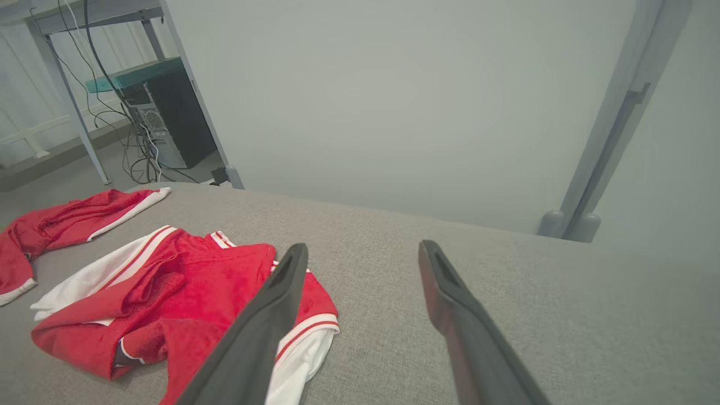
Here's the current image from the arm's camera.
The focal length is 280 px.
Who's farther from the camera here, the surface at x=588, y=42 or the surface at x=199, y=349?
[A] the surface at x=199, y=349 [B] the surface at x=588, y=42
[B]
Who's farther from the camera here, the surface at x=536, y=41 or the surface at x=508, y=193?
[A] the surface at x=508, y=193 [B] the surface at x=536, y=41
[A]
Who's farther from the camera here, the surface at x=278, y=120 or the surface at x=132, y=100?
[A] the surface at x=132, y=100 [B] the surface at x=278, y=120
[A]
